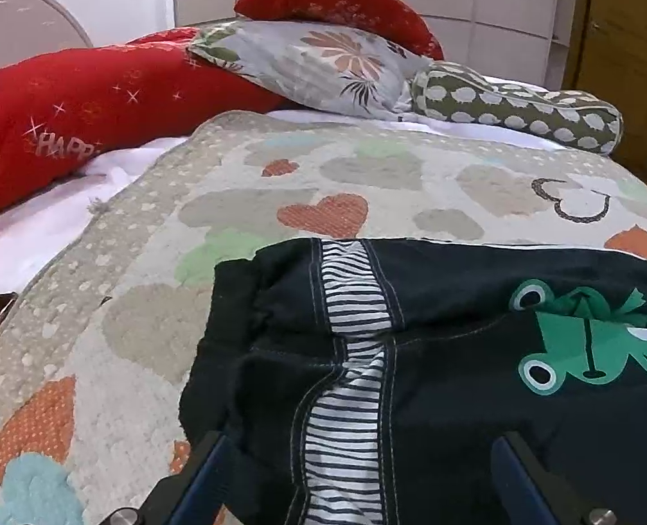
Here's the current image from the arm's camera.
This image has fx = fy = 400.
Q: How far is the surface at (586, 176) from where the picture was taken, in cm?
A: Depth: 51.2 centimeters.
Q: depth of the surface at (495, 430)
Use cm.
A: It's about 18.9 centimeters away.
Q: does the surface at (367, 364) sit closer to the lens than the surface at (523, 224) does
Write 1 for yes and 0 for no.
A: 1
